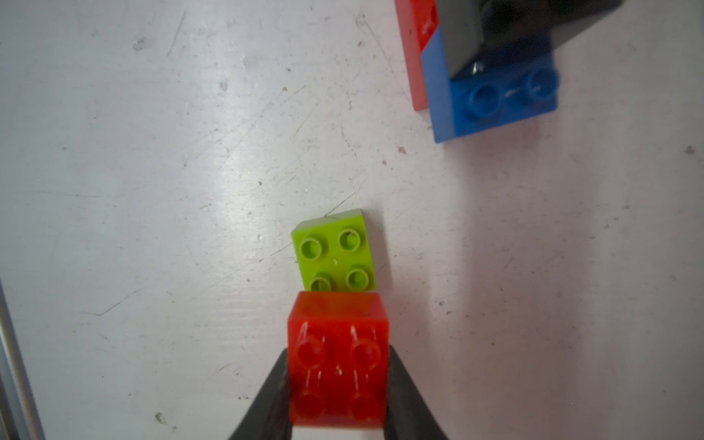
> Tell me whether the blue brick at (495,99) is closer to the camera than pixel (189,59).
Yes
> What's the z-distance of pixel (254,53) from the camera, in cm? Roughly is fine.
11cm
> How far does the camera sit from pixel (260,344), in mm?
139mm
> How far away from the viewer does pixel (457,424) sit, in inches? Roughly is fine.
6in
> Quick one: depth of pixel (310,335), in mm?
81mm
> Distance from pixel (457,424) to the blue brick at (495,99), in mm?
161mm
